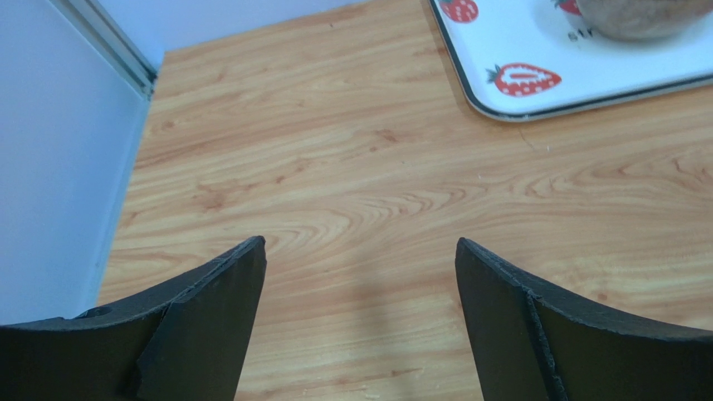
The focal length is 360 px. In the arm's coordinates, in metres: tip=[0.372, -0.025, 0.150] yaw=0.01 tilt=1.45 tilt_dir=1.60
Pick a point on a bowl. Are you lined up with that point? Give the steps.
Bowl: at (630, 20)
Spot straight below the gripper: (400, 330)
Gap right in the picture ≈ 0.221 m
Gap up in the picture ≈ 0.244 m
Picture right, in the arm's axes = (cos(yaw), sin(yaw)) = (cos(0.01), sin(0.01)) = (1.000, 0.010)
Picture up, in the arm's axes = (-sin(yaw), cos(yaw)) = (-0.010, 1.000)
Move = gap right × picture right + gap up × picture up = 0.221 × (1.000, 0.010) + 0.244 × (-0.010, 1.000) = (0.219, 0.246) m
Goal = tip + move = (0.372, -0.025) + (0.219, 0.246) = (0.591, 0.221) m
Distance to move = √(0.219² + 0.246²) = 0.329 m
Lined up (within 0.02 m)? 0.329 ≥ 0.02, so no
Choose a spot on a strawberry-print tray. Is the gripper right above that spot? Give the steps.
Strawberry-print tray: at (541, 68)
Spot straight below the gripper: (400, 330)
Gap right in the picture ≈ 0.153 m
Gap up in the picture ≈ 0.241 m
Picture right, in the arm's axes = (cos(yaw), sin(yaw)) = (cos(0.01), sin(0.01)) = (1.000, 0.010)
Picture up, in the arm's axes = (-sin(yaw), cos(yaw)) = (-0.010, 1.000)
Move = gap right × picture right + gap up × picture up = 0.153 × (1.000, 0.010) + 0.241 × (-0.010, 1.000) = (0.151, 0.243) m
Goal = tip + move = (0.372, -0.025) + (0.151, 0.243) = (0.523, 0.218) m
Distance to move = √(0.151² + 0.243²) = 0.286 m
Lined up (within 0.02 m)? 0.286 ≥ 0.02, so no
